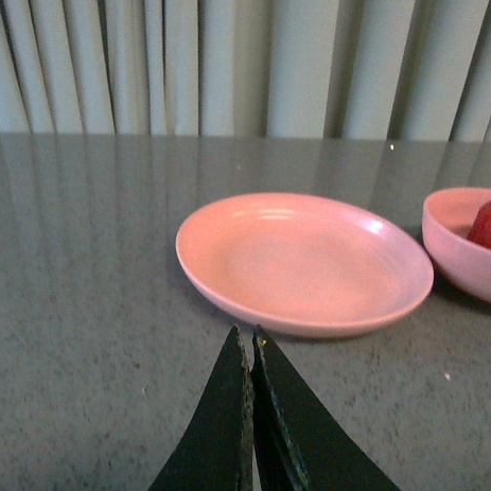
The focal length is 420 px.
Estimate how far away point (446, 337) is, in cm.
28.5
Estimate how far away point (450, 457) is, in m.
0.21
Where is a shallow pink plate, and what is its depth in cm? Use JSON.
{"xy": [296, 263], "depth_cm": 35.3}
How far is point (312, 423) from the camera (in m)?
0.07
